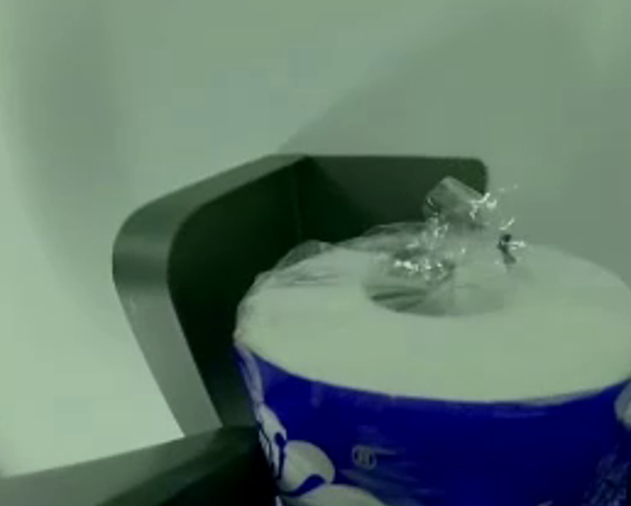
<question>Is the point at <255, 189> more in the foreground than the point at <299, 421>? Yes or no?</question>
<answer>no</answer>
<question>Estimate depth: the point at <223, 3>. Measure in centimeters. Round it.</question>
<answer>15</answer>
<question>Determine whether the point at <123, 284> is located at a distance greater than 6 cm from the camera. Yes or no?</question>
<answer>yes</answer>
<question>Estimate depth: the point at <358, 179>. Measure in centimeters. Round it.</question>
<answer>16</answer>
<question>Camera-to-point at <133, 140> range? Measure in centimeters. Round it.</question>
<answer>20</answer>
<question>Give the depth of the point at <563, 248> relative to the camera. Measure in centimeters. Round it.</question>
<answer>14</answer>
